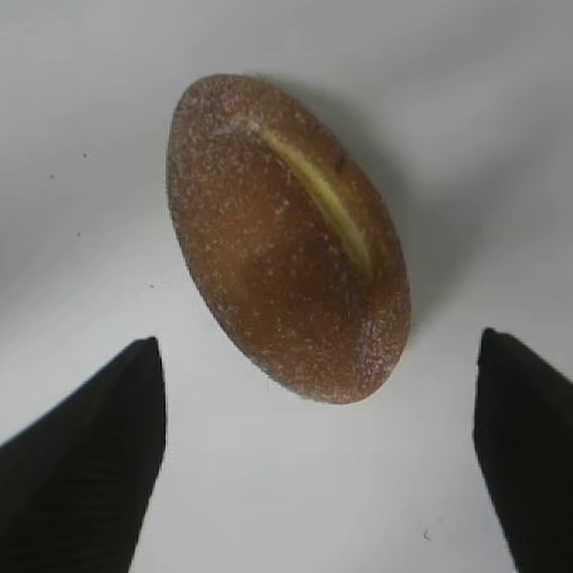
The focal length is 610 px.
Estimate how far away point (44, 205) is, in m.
0.230
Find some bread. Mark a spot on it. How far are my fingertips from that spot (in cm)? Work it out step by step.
Where the fingertips would meet: at (319, 378), depth ~ 12.1 cm
Bread: at (277, 246), depth ~ 17.1 cm
Ahead = object depth - fingertip depth = 17.1 - 12.1 = 5.0 cm
Right of the fingertips ~ -1.2 cm
Down from the fingertips ~ -2.6 cm
Straight-line distance = sqrt(ahead**2 + right**2 + down**2) = sqrt(5.0**2 + (-1.2)**2 + (-2.6)**2) = 5.8 cm
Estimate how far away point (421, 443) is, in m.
0.241
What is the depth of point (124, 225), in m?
0.232
